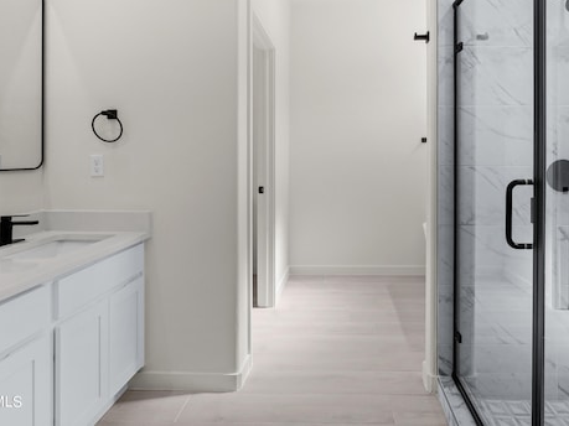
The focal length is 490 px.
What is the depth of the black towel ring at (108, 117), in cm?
240.4
